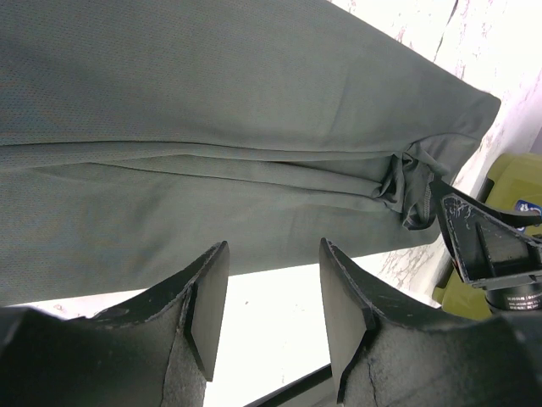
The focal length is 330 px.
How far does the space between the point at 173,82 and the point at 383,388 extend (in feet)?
0.61

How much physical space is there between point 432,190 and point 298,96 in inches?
8.50

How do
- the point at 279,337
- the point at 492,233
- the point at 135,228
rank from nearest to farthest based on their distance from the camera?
1. the point at 135,228
2. the point at 492,233
3. the point at 279,337

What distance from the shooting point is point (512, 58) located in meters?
0.47

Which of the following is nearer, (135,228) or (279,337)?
(135,228)

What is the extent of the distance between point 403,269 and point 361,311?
1.641 feet

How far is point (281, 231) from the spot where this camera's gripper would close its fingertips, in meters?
0.16

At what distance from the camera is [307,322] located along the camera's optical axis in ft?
1.35

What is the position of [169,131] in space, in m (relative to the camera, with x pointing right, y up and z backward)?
(-0.066, 0.045, -0.206)

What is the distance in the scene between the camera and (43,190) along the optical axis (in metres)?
0.18

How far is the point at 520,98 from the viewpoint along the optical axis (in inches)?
21.75

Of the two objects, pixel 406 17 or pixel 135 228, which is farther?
pixel 406 17

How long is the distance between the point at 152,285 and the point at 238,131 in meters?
0.13

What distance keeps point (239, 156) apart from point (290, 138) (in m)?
0.05

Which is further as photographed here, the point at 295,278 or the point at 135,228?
the point at 295,278

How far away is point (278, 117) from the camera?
0.820 feet

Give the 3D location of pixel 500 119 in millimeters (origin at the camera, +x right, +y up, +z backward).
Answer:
(363, 138, -532)

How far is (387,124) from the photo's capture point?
13.31 inches

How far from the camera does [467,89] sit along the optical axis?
408mm

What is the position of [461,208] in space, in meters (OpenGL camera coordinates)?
(0.171, -0.003, -0.304)

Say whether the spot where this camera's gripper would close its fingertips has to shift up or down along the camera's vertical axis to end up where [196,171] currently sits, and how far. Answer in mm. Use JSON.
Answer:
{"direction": "up", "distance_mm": 41}

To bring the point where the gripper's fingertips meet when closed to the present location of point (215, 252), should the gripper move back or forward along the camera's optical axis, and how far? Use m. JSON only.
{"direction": "back", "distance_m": 0.023}

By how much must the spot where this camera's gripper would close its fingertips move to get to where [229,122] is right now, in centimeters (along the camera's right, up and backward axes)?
(-3.0, 7.5, -7.6)

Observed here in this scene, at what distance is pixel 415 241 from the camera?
0.49 meters

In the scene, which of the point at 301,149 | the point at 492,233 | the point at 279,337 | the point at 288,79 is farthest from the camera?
the point at 279,337

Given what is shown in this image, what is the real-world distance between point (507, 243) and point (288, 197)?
0.20 metres

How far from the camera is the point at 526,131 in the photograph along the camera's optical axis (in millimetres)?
638
